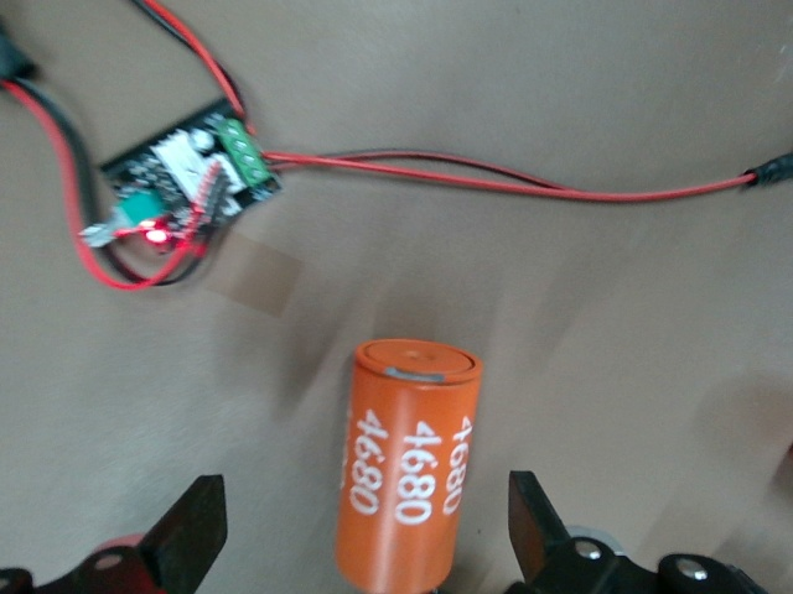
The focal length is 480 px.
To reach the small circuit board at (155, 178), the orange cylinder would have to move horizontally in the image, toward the left.
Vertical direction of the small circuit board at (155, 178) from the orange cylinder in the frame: up
